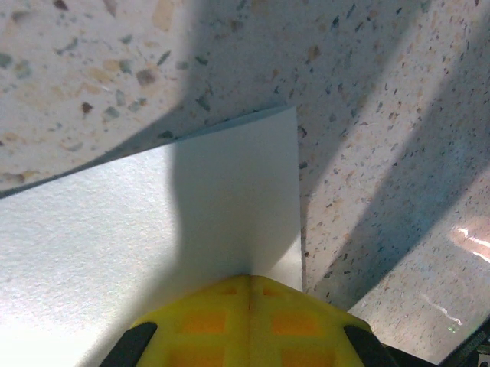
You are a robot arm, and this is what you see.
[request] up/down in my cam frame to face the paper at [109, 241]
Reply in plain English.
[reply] I'd say up.
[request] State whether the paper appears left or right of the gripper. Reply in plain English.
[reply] I'm going with left.
